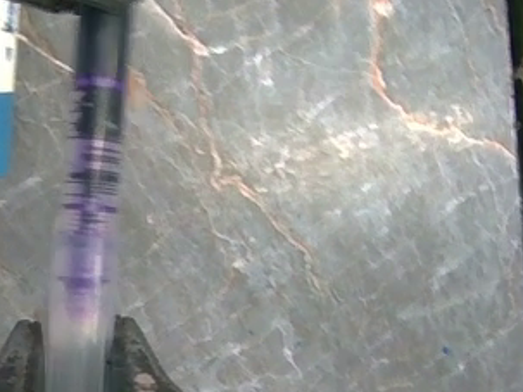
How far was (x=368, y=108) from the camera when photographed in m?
0.291

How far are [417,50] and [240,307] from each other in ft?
0.374

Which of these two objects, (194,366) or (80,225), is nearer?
(80,225)

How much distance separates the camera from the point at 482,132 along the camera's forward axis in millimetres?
303

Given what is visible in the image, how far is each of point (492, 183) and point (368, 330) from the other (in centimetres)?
7.2

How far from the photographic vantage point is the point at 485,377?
0.328 metres

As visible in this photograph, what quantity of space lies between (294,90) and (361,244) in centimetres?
6.6

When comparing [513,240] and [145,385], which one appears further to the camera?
[513,240]

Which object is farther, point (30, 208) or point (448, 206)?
point (448, 206)

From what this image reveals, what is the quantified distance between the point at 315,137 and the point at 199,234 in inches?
2.18

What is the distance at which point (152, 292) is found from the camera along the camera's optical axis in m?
0.288

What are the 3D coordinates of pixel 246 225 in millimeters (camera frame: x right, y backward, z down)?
(-7, -290, 11)

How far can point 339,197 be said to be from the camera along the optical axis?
0.296 metres

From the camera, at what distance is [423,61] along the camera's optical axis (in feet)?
0.957

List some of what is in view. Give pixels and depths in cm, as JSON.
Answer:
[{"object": "purple pen", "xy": [88, 196], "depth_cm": 12.1}]

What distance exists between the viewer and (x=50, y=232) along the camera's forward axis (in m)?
0.273

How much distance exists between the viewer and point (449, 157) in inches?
11.91

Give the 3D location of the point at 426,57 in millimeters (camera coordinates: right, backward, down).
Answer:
(57, -292, -49)
